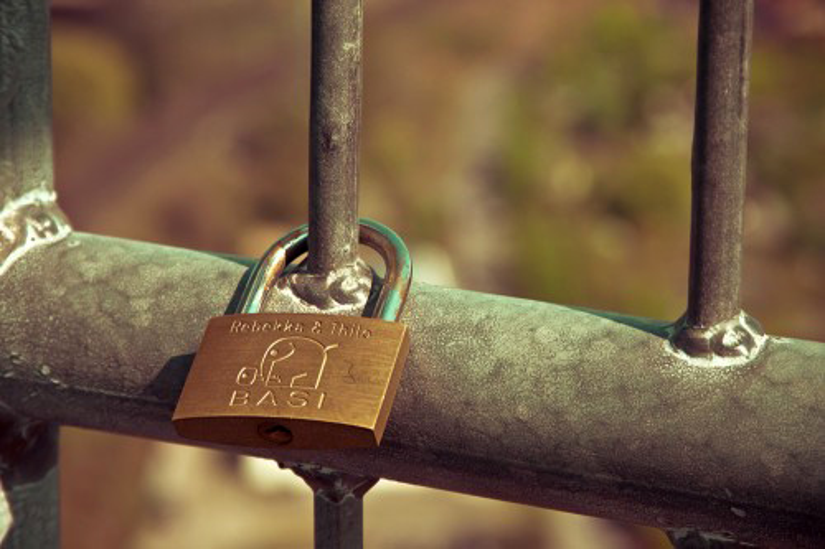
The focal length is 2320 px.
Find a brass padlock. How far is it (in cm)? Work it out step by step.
Location: (299, 363)
Edges: (182, 436), (408, 290)
Size in pixels = sqrt((408 - 182)^2 + (436 - 290)^2) = 269 px
Actual size ≈ 5.2 cm
Distance from the camera = focal length * actual size / size in pixels = 2320 * 5.2 / 269 = 44.8 cm
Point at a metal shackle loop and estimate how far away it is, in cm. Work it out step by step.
Location: (301, 246)
Edges: (249, 276), (411, 264)
Size in pixels = sqrt((411 - 249)^2 + (276 - 264)^2) = 162 px
Actual size ≈ 3.2 cm
Distance from the camera = focal length * actual size / size in pixels = 2320 * 3.2 / 162 = 45.8 cm
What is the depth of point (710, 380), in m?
0.41
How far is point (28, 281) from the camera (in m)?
0.47
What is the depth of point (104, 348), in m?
0.45
